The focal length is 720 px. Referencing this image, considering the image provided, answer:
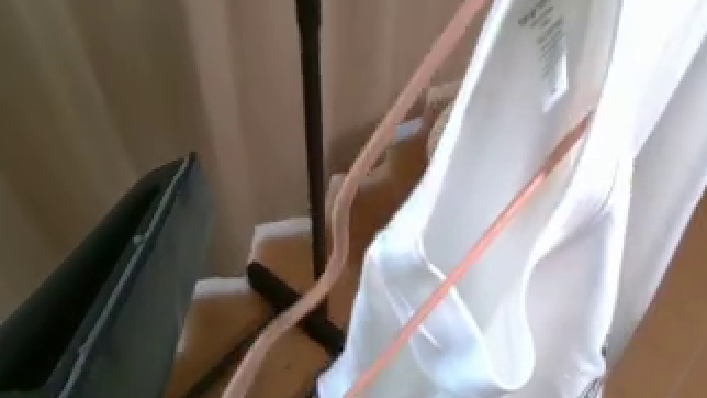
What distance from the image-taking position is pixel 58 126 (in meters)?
0.94

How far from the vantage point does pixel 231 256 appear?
1.41 m

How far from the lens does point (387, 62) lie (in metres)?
1.43

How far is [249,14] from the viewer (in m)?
1.06

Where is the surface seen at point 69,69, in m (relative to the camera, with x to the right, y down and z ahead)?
(-0.340, -0.156, 0.904)

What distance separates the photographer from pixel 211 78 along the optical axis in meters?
1.04

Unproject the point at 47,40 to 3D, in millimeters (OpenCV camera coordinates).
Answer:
(-345, -180, 853)

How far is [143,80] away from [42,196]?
21.1cm

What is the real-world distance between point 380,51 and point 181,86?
18.67 inches

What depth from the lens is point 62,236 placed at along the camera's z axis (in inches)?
42.94

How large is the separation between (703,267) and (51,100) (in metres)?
1.29

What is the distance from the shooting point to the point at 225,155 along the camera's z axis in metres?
1.17

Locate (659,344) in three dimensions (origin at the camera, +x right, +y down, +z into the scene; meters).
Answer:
(0.610, 0.289, 1.381)

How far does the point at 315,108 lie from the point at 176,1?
0.716 ft

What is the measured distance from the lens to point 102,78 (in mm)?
962

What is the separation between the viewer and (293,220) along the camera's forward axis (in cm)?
155.2
